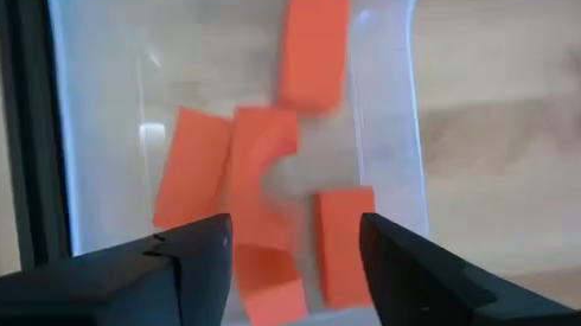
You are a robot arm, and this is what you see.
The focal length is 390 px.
camera to the spot at pixel (50,122) distance pls
Answer: 17.9 centimeters
distance from camera to the spot at pixel (464,75)?
Answer: 23.5 centimeters
How far is the spot at pixel (140,146) from the spot at pixel (315,225)?
Answer: 10.4 centimeters
Give me the range from the camera to the spot at pixel (140,146).
Answer: 20.3 centimeters
Distance of the spot at pixel (315,225) from the lens?
Answer: 20.8 centimeters
What's the depth of the spot at pixel (102,142) in this frame?
Answer: 20.0 centimeters
The spot at pixel (21,70) is how far from the camera?
Answer: 18.0 centimeters
distance the spot at pixel (50,122) and the spot at pixel (310,19)
Answer: 13.6 centimeters
